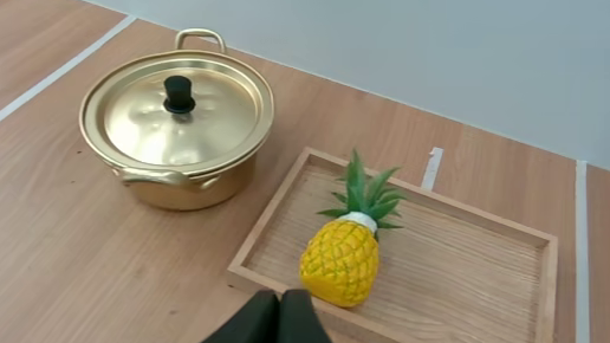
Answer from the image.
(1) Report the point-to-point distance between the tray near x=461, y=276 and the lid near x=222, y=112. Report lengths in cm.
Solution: Roughly 26.0 cm
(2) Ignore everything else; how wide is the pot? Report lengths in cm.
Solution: Roughly 16.6 cm
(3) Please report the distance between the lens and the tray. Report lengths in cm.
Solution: Roughly 40.9 cm
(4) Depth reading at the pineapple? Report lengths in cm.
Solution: Roughly 34.1 cm
